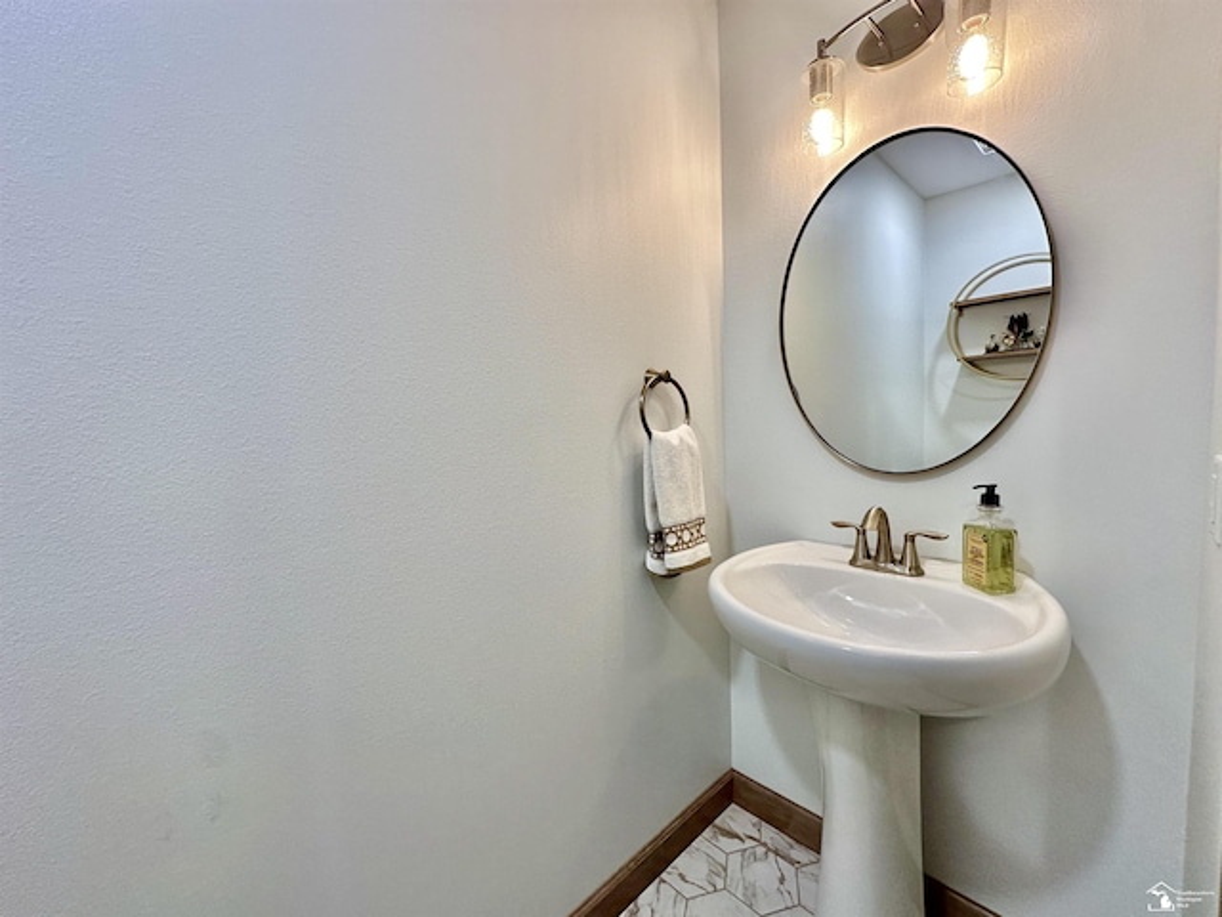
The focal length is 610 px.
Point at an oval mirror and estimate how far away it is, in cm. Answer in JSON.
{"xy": [915, 300], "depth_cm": 118.2}
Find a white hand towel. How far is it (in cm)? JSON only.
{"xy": [674, 503], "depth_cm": 120.5}
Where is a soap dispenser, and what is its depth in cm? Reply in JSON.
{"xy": [990, 545], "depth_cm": 101.0}
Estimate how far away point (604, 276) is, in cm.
116.8
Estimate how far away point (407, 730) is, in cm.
93.1
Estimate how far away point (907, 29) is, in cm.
112.3
